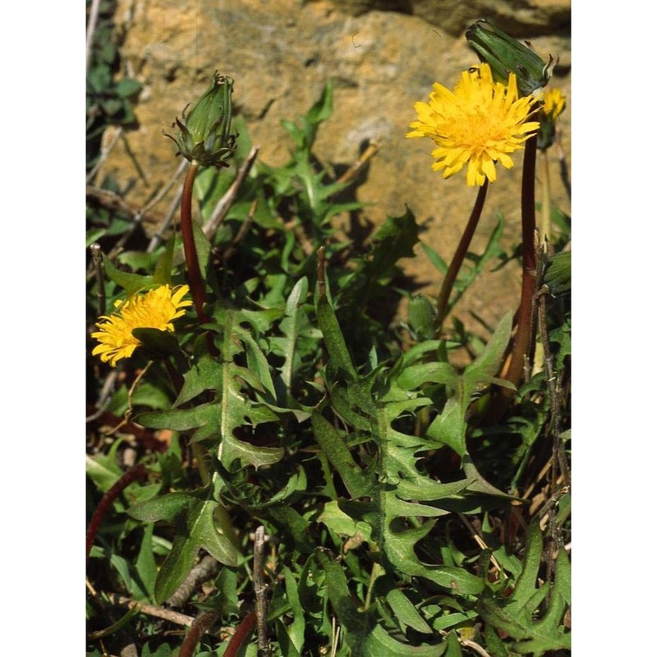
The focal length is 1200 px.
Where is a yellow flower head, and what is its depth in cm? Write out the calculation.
Location: (475, 125)
Edge pixels: (408, 136), (533, 100)
Apparent size = √((533 - 408)² + (136 - 100)²) = 130 px
Actual size ≈ 3.5 cm
Depth = focal length · actual size / apparent size = 1200 · 3.5 / 130 = 32.3 cm
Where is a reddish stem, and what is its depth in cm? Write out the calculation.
Location: (525, 295)
Edge pixels: (498, 420), (535, 135)
Apparent size = √((535 - 498)² + (420 - 135)²) = 287 px
Actual size ≈ 8.5 cm
Depth = focal length · actual size / apparent size = 1200 · 8.5 / 287 = 35.5 cm
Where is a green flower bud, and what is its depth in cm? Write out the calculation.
Location: (208, 126)
Edge pixels: (199, 163), (222, 75)
Apparent size = √((222 - 199)² + (163 - 75)²) = 91 px
Actual size ≈ 2.5 cm
Depth = focal length · actual size / apparent size = 1200 · 2.5 / 91 = 33.0 cm
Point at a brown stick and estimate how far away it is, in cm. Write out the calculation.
Location: (151, 609)
Edge pixels: (105, 594), (193, 622)
Apparent size = √((193 - 105)² + (622 - 594)²) = 92 px
Actual size ≈ 2.7 cm
Depth = focal length · actual size / apparent size = 1200 · 2.7 / 92 = 35.2 cm
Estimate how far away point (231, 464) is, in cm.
34.0
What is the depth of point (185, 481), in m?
0.383
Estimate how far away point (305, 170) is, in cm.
42.6
